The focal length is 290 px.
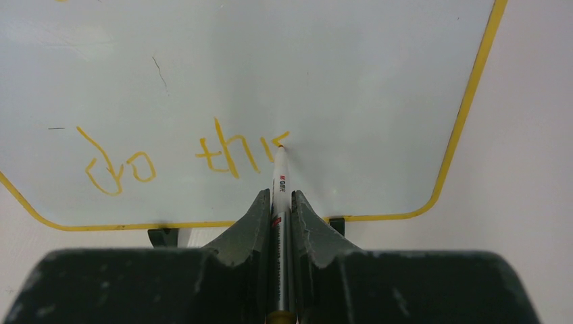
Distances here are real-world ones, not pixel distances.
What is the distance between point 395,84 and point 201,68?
0.123m

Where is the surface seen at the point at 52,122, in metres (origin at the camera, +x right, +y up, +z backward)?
(-0.166, 0.029, -0.207)

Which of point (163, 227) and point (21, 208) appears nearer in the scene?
point (163, 227)

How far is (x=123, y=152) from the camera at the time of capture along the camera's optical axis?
22.1 cm

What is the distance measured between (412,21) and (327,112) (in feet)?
0.235

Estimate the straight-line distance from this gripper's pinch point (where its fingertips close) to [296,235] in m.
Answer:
0.050

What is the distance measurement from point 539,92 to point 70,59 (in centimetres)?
43.8

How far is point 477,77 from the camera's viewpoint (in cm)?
18.3

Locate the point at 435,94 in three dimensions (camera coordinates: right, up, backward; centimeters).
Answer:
(9.8, 4.5, -18.9)

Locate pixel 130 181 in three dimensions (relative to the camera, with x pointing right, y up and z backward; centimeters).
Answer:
(-12.7, -1.5, -23.8)

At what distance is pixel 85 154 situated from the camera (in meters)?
0.223

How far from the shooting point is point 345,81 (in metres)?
0.185

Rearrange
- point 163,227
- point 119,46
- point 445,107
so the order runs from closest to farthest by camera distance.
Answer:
point 119,46 → point 445,107 → point 163,227

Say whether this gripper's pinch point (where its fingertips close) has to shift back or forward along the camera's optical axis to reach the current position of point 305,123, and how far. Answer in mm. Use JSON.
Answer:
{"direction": "forward", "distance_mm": 54}

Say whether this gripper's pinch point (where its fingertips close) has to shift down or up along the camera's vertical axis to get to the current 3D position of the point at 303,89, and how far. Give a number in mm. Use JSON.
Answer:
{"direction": "up", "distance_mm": 64}

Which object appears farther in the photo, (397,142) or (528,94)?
(528,94)

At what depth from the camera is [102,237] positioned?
0.282 meters

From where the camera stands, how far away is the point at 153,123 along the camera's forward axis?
0.205m

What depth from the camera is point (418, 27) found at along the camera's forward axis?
0.165 m

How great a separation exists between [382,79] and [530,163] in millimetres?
228

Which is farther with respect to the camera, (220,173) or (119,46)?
(220,173)

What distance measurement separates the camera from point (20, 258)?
0.278 metres

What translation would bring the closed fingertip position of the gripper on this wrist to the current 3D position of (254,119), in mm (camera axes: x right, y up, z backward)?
(-20, 47, -52)

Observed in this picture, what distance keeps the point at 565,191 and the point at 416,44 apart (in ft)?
0.829

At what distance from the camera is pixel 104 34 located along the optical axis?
16.9 cm

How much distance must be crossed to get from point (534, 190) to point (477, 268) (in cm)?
34.2

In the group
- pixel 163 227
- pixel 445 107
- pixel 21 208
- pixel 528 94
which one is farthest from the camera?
pixel 528 94
